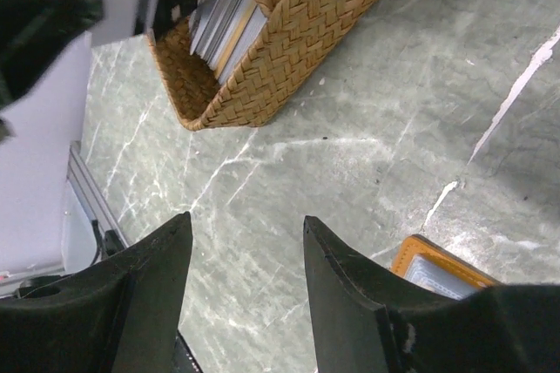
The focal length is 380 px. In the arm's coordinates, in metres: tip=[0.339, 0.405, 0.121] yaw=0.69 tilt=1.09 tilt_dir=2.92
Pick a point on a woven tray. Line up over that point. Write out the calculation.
Woven tray: pixel (313, 0)
Going straight down, the gripper lands at: (389, 196)
Gap right in the image ≈ -0.012 m
Gap up in the image ≈ 0.099 m
Image right, in the arm's axes = (cos(yaw), sin(yaw)) = (cos(0.69), sin(0.69)) = (0.771, 0.637)
Image up, in the arm's axes = (-sin(yaw), cos(yaw)) = (-0.637, 0.771)
Move = gap right × image right + gap up × image up = -0.012 × (0.771, 0.637) + 0.099 × (-0.637, 0.771) = (-0.072, 0.069) m
New position = tip + move = (0.339, 0.405) + (-0.072, 0.069) = (0.267, 0.474) m
Length of the move = √((-0.072)² + 0.069²) = 0.100 m
Already lined up (within 0.02 m)? 0.100 ≥ 0.02, so no
